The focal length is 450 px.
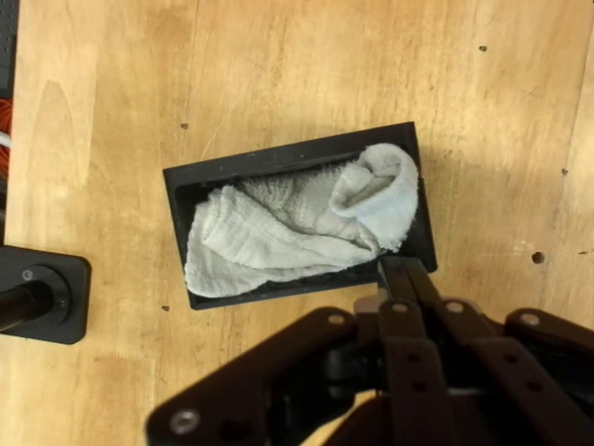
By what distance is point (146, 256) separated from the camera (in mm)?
391

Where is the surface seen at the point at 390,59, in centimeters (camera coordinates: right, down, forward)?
(7.3, -12.8, 35.1)

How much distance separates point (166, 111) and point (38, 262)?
0.17 m

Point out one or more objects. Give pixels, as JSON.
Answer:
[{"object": "towel", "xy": [268, 241]}]

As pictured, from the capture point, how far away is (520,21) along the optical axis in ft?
1.10

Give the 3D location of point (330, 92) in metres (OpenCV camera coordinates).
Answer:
(0.027, -0.103, 0.360)

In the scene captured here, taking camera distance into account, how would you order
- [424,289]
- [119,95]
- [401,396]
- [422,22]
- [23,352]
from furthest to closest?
[23,352]
[119,95]
[422,22]
[424,289]
[401,396]

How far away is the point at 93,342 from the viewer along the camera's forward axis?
0.40 m

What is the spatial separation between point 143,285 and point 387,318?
314 millimetres

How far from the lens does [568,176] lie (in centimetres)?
34.1

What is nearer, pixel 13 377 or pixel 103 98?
pixel 103 98

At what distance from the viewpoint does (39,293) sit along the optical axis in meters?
0.38

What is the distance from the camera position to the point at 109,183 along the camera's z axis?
390 millimetres

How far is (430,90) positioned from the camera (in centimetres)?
34.9

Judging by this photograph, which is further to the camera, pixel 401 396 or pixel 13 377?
pixel 13 377

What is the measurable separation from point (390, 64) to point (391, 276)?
0.25m

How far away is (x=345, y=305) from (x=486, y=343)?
0.27 meters

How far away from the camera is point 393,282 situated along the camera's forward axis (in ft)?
0.47
